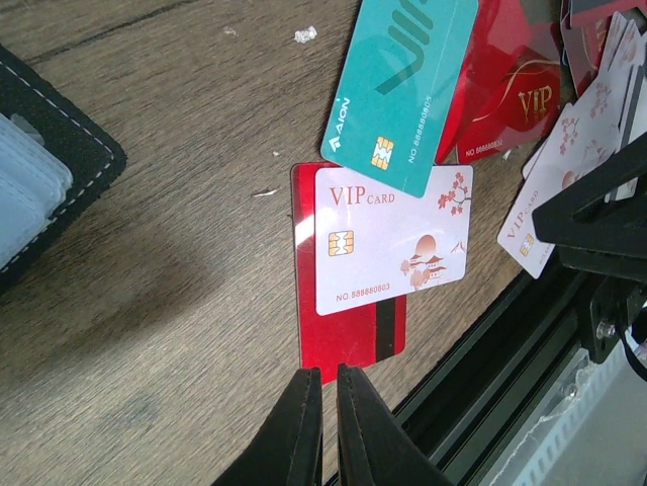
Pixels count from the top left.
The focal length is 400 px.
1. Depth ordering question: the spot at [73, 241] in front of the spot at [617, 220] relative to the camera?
Yes
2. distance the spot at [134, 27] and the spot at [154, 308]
About 75 mm
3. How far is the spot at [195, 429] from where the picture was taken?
About 130 mm
